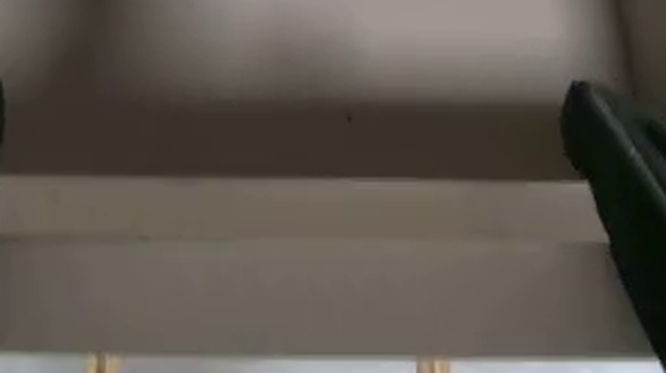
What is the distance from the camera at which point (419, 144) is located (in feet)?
0.93

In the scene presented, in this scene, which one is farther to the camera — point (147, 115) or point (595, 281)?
point (147, 115)

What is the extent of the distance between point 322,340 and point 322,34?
0.591ft

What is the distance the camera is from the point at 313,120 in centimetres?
28.1

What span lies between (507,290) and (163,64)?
0.607 feet

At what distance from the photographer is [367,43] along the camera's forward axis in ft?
0.95

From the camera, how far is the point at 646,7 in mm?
290

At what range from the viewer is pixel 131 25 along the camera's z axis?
281 mm

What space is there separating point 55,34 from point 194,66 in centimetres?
5.7

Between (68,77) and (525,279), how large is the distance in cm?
20.2

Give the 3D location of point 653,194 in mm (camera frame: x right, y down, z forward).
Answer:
(42, 1, 104)

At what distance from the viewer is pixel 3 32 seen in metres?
0.27

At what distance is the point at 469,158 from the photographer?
28.4cm

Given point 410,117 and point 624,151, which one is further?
point 410,117

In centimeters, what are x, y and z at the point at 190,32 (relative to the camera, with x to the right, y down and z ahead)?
(-5.6, -6.1, 28.3)

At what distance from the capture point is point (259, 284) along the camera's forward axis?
0.13 metres

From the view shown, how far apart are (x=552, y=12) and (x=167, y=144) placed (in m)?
0.16

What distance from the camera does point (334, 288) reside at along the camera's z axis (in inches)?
5.17

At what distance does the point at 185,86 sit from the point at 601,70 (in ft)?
0.53

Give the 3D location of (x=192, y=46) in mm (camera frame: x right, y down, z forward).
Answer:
(-55, -55, 282)
